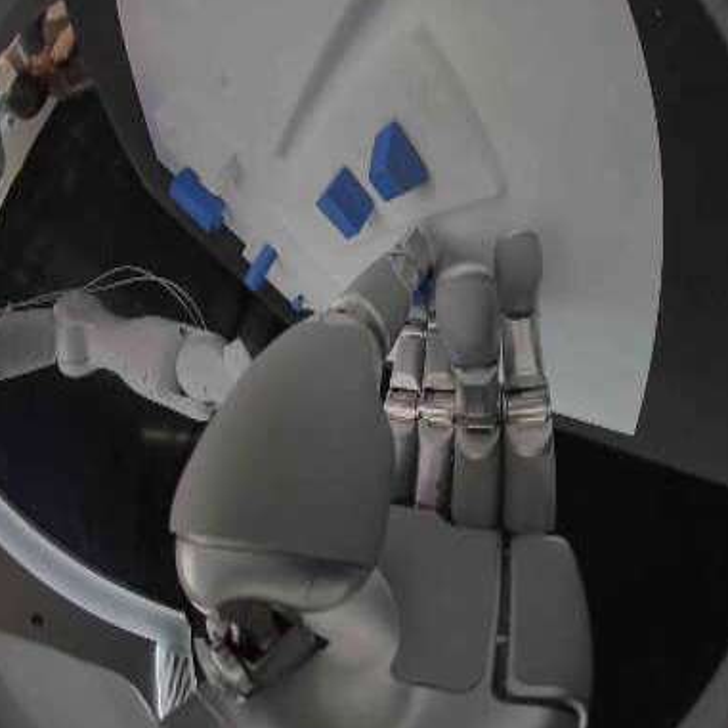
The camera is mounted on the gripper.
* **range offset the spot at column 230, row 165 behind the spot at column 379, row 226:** 3.1 cm
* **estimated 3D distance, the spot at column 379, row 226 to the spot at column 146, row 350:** 39.3 cm
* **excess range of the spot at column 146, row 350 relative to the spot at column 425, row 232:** 19.3 cm
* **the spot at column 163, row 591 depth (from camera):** 109.2 cm
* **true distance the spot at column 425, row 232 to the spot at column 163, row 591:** 201.9 cm
